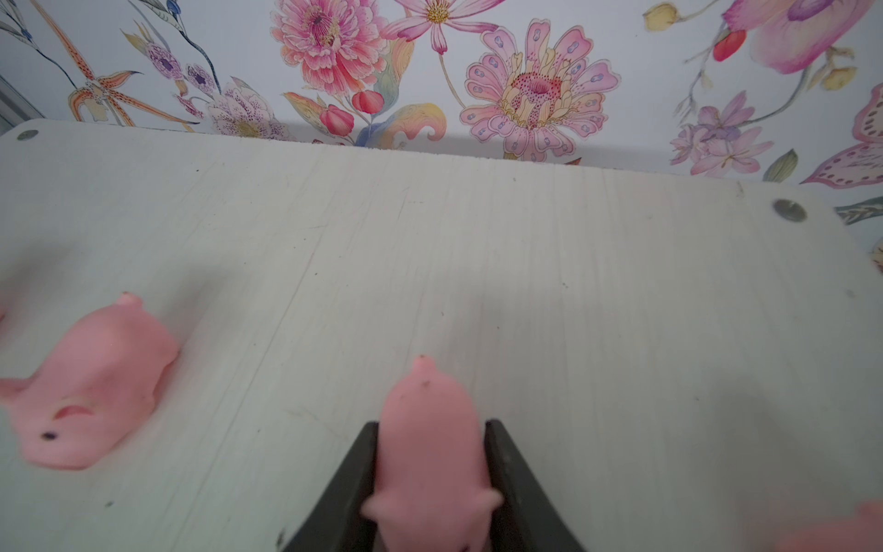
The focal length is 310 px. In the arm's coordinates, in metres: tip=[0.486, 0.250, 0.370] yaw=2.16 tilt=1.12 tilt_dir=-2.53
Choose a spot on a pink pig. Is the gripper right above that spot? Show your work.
Pink pig: pixel (433, 501)
Where the gripper would land: (433, 440)
Offset right in the image ≈ 0.001 m
Offset up in the image ≈ -0.015 m
Image right, in the arm's axes = (cos(yaw), sin(yaw)) = (cos(2.16), sin(2.16)) = (-0.556, 0.831)
Image up, in the arm's axes = (-sin(yaw), cos(yaw)) = (-0.831, -0.556)
Move = offset right · image right + offset up · image up = 0.001 · (-0.556, 0.831) + (-0.015) · (-0.831, -0.556) = (0.012, 0.009) m
Goal = tip + move = (0.486, 0.250) + (0.012, 0.009) = (0.498, 0.259) m
Length of the move = √(0.012² + 0.009²) = 0.015 m
Lined up (within 0.02 m)? 0.015 < 0.02, so yes
